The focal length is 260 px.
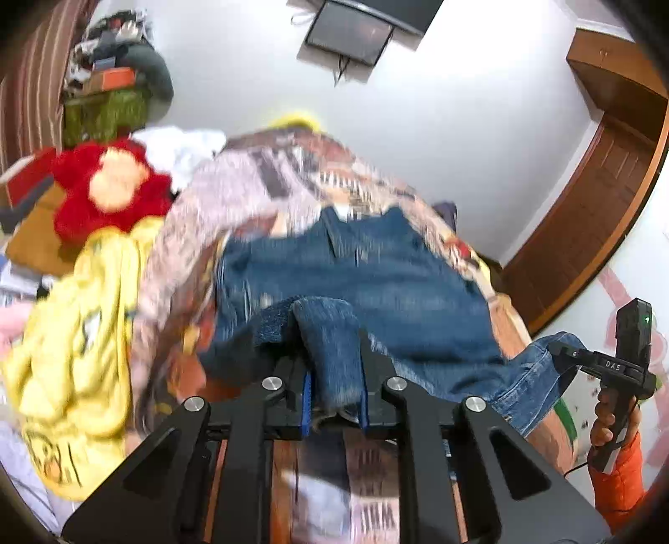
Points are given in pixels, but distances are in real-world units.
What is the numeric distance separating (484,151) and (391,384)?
1918 millimetres

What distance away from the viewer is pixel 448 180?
1.616 meters

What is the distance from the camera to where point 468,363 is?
0.341 metres

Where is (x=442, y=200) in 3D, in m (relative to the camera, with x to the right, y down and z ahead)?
(0.791, -0.508, 1.727)

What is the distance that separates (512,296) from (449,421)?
2436 millimetres

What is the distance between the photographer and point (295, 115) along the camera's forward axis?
129.0cm

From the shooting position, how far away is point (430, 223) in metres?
0.692

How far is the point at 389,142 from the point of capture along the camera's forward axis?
143.2cm

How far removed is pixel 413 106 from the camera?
49.76 inches

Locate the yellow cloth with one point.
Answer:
[79, 335]

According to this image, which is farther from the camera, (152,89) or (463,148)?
(463,148)

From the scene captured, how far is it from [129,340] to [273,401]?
0.254m

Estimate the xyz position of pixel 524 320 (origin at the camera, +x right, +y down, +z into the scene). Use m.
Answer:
(1.579, 0.424, 1.690)

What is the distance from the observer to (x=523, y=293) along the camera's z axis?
1798 mm

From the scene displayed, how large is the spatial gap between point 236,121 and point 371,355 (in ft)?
5.258

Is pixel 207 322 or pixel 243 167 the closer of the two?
pixel 207 322

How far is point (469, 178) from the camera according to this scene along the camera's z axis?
160.1cm

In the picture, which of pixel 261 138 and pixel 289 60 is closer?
pixel 261 138
